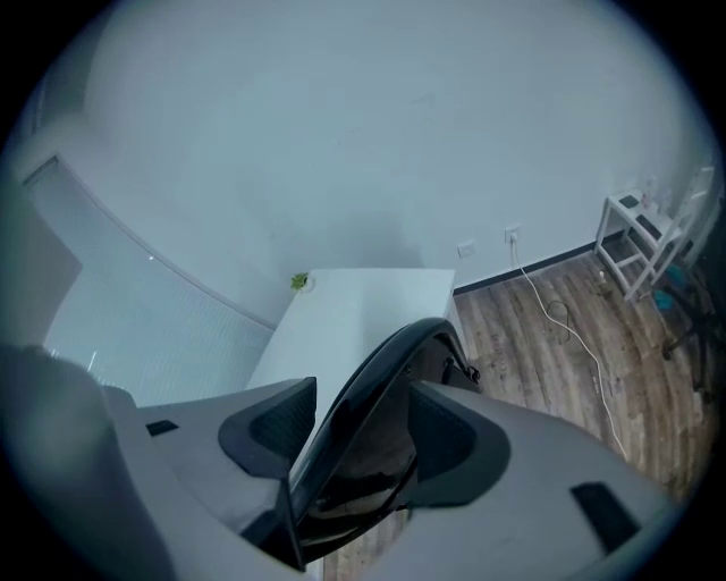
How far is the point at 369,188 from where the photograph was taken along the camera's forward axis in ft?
1.993

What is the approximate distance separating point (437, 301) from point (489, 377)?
0.775 metres

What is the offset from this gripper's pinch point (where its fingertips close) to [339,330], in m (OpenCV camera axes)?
(-0.058, 0.046, 0.349)

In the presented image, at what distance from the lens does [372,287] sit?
47.5 cm

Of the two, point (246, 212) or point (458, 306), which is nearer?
point (246, 212)

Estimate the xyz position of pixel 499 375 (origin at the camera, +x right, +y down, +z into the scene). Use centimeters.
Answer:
(71.2, 42.3, 70.8)

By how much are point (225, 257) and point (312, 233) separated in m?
0.558

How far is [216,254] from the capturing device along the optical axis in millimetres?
777

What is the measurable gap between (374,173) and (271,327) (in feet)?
3.234

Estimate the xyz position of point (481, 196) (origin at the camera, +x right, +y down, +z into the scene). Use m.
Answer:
(0.489, -0.405, 0.572)

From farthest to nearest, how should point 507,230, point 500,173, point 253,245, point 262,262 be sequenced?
point 262,262, point 253,245, point 507,230, point 500,173

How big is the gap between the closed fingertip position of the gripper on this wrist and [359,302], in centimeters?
36.7

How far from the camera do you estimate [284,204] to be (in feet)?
2.184

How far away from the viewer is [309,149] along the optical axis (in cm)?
48.8

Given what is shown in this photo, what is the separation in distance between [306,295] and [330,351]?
1.013ft

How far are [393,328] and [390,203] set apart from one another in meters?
0.533

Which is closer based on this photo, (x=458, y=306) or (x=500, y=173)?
(x=500, y=173)

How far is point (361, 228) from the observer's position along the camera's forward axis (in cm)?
75.7

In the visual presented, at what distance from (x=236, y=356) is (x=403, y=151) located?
46.98 inches

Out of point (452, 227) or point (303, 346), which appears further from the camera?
point (452, 227)

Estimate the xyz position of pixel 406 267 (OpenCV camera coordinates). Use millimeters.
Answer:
(236, -149, 919)

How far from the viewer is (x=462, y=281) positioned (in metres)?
0.976

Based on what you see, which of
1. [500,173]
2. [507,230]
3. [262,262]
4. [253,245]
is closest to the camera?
[500,173]

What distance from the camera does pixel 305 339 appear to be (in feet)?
1.708

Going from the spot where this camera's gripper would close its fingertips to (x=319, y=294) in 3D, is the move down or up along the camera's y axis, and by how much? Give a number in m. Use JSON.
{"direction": "up", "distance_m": 0.052}

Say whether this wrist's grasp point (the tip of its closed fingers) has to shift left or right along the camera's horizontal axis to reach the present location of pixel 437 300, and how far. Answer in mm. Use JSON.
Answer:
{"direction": "right", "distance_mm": 161}

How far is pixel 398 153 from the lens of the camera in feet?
1.618
